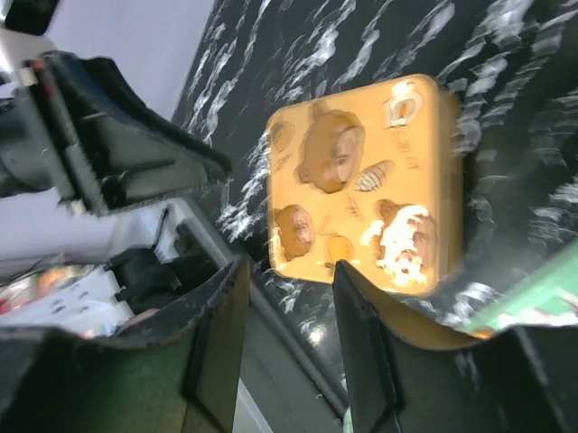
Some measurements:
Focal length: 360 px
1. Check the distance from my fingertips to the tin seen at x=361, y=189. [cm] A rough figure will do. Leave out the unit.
19
